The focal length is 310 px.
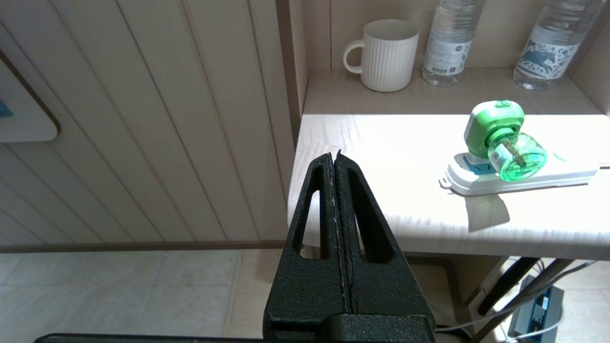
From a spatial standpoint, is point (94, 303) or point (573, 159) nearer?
point (573, 159)

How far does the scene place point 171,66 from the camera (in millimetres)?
660

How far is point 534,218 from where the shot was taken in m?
0.354

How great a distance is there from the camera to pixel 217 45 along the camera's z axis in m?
0.618

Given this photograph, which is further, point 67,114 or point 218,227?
point 218,227

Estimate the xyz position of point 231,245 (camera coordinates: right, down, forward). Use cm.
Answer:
(-28.3, 26.9, 118.5)

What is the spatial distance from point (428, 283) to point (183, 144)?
0.880 m

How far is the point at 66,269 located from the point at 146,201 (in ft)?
1.729

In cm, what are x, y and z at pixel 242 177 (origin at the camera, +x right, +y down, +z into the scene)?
(-18.4, 0.6, 90.2)

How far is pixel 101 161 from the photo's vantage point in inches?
35.12

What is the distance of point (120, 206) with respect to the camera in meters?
1.056

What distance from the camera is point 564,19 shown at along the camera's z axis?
0.438m

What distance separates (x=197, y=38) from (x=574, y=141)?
0.657 m

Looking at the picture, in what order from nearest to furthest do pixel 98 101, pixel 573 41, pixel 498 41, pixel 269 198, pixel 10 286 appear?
1. pixel 573 41
2. pixel 498 41
3. pixel 98 101
4. pixel 269 198
5. pixel 10 286

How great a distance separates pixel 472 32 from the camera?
0.478 metres

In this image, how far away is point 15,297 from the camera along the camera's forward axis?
1.141 metres

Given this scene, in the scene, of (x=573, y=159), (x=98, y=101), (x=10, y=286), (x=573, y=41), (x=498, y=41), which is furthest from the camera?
(x=10, y=286)

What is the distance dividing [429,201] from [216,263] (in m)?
0.956

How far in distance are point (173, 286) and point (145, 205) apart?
1.023 ft

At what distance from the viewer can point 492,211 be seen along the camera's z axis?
14.29 inches

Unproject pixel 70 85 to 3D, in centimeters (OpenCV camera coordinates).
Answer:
(-54.8, -20.8, 71.3)

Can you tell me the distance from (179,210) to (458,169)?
3.009 feet

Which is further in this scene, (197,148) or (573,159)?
(197,148)
